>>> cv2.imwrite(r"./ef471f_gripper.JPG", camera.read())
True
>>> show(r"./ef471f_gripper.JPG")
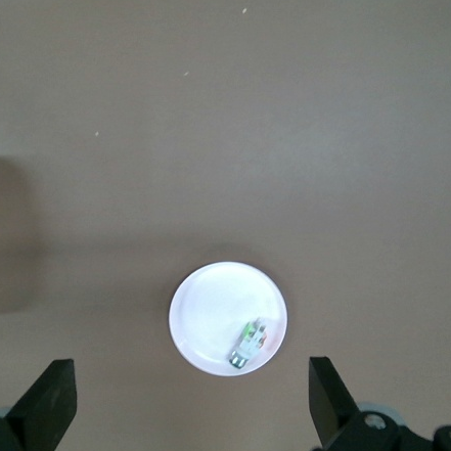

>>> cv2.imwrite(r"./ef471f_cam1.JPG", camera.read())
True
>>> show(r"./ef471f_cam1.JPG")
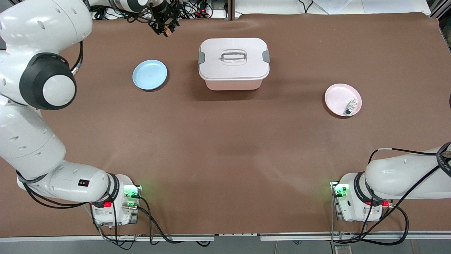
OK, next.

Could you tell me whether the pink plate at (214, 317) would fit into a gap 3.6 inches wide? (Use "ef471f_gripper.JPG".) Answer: Nope
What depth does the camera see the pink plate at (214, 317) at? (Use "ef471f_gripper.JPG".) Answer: About 25.0 inches
